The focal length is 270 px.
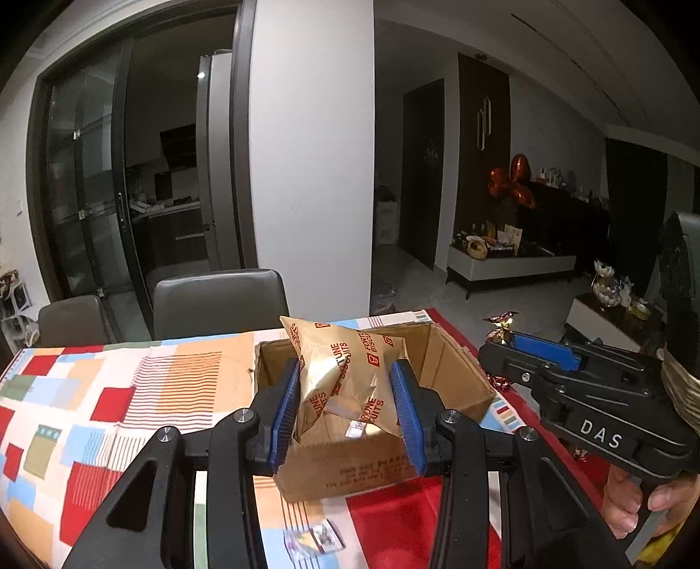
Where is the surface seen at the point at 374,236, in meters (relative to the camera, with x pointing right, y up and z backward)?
(0.367, 0.830, -3.549)

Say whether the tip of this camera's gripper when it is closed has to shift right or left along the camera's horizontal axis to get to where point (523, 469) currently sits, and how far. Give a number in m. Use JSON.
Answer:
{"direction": "right", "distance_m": 0.049}

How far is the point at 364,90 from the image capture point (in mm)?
1014

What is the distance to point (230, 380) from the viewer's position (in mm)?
451

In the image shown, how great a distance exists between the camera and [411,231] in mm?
3238

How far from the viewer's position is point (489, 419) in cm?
36.3

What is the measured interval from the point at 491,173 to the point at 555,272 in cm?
158.5

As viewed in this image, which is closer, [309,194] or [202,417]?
[202,417]

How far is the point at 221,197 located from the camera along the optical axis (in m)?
1.24

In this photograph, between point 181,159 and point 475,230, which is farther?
point 181,159

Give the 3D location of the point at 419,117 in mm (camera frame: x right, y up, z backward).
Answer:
(840, 2074, -2519)

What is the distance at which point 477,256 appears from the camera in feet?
6.78

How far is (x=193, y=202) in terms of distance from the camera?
8.937 ft

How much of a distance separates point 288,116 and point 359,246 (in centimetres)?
76.1

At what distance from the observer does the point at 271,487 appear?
276 mm

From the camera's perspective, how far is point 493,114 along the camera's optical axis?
1833mm

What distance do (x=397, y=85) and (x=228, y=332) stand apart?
3582 millimetres

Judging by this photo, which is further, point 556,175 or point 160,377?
point 556,175

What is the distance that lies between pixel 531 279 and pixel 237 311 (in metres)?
3.10

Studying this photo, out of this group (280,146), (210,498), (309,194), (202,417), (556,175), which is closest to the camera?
(210,498)

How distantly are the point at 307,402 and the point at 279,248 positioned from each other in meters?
1.27

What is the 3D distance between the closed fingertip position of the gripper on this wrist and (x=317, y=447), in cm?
10.8

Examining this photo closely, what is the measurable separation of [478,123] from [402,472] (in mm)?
2635

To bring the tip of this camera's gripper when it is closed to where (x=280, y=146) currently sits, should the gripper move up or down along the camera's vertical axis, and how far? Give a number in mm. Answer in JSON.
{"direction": "up", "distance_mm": 728}

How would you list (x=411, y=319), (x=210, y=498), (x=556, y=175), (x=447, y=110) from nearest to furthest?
(x=210, y=498) → (x=411, y=319) → (x=447, y=110) → (x=556, y=175)

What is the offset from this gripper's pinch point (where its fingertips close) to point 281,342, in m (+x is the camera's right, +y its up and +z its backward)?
(-0.079, -0.018, -0.183)

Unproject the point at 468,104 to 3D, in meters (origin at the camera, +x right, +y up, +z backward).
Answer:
(1.094, 1.739, -1.780)
